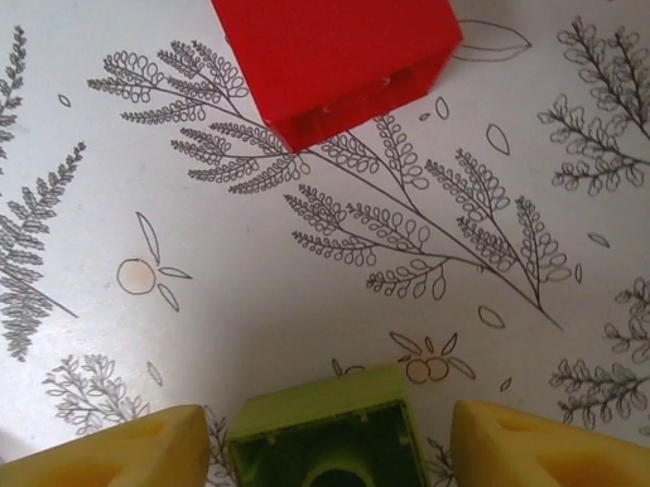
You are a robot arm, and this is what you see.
### What's nearer the camera in this picture, the patterned table @ (232, 302) or the red lego @ (321, 24)?
The red lego.

### Could you work out the distance between the red lego @ (321, 24) and the patterned table @ (232, 302)?
About 5.9 centimeters.

### Tell me how far into the scene point (147, 198) sits, measured from the camera.
About 10.5 centimeters.

### Quick one: depth of point (49, 439)?
About 10.8 centimeters.

### Point (601, 72) is how far from the camera?
About 9.9 centimeters.

### What's the distance from my viewpoint to point (612, 49)?
About 9.9 centimeters.

### Point (5, 329) is how far from the camera?
About 10.8 centimeters.

### Point (605, 303) — depth?
About 10.2 centimeters.

